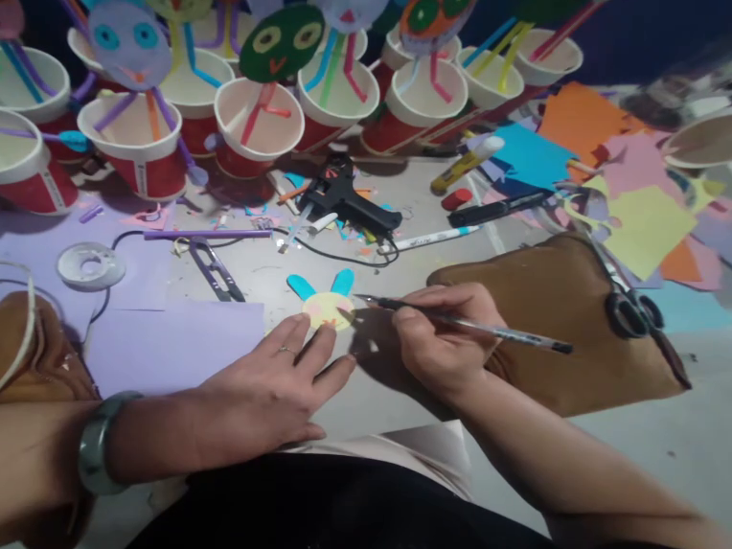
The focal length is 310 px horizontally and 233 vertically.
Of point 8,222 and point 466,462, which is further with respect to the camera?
point 466,462

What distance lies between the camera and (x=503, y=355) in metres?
0.334

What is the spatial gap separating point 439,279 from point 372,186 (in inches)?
5.97

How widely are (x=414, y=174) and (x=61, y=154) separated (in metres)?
0.363

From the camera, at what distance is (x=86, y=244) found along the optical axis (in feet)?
0.684

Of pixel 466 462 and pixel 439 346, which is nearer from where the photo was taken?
pixel 439 346

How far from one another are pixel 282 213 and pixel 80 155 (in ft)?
0.666

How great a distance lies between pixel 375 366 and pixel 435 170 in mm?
298

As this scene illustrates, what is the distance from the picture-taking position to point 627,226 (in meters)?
0.456

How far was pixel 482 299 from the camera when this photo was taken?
231 millimetres

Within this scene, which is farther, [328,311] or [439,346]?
[328,311]

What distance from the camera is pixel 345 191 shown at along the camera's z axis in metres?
0.317

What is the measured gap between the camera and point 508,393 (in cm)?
27.5

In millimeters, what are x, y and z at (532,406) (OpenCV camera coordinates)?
(123, 138, 279)

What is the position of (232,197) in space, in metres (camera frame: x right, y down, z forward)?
(-0.132, -0.105, 0.295)

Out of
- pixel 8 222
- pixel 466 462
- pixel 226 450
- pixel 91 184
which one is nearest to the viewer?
pixel 226 450

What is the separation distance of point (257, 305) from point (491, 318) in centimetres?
17.6

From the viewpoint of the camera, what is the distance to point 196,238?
0.258m

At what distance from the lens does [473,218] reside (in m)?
0.381

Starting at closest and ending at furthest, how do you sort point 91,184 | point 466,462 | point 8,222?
point 8,222 < point 91,184 < point 466,462

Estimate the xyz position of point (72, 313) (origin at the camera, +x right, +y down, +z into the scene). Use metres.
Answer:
(-0.241, 0.041, 0.194)

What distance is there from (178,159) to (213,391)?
23.8 centimetres

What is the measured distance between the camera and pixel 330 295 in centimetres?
29.7
